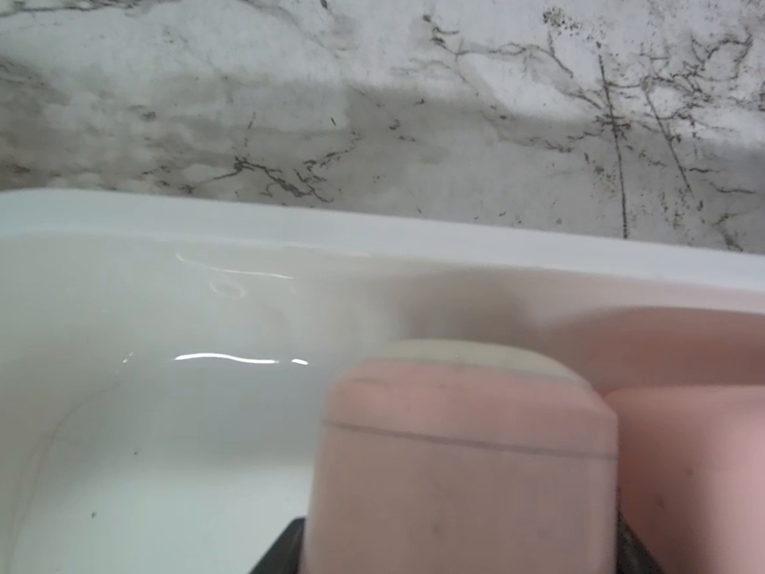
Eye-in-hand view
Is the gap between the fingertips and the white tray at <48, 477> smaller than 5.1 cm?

Nope

